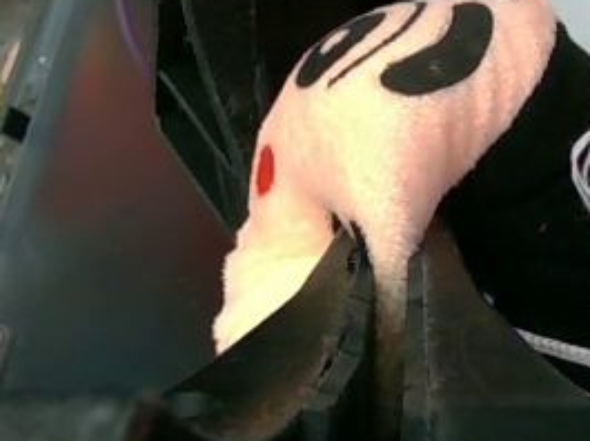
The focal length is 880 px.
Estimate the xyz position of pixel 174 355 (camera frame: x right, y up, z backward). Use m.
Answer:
(-0.079, -0.090, -0.633)

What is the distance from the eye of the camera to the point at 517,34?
141 mm

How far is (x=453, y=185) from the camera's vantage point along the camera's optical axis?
13.6cm

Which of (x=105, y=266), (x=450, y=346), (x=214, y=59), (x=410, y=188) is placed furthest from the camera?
(x=105, y=266)

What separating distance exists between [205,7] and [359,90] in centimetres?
10.2

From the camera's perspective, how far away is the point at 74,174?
0.83m

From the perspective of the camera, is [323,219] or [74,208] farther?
[74,208]

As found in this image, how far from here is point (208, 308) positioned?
24.89 inches

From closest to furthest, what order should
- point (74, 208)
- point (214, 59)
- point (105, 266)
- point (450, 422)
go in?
point (450, 422)
point (214, 59)
point (105, 266)
point (74, 208)

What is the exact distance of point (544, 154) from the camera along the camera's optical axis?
0.14 meters

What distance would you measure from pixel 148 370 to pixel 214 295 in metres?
0.07

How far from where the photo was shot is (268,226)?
0.17m

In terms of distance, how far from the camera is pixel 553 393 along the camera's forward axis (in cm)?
7.6

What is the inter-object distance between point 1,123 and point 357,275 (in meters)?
0.89

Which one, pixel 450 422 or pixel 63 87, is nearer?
pixel 450 422

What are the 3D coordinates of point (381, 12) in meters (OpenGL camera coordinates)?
(0.015, 0.037, -0.152)

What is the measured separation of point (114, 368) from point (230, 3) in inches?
19.10

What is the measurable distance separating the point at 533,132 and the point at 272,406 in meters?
0.08

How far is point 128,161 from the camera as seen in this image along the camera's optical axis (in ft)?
2.57

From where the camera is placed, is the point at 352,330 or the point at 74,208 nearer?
the point at 352,330

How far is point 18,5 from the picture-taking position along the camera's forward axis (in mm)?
1674

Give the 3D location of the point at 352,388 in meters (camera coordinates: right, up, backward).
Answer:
(0.005, -0.015, -0.082)

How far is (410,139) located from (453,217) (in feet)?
0.06
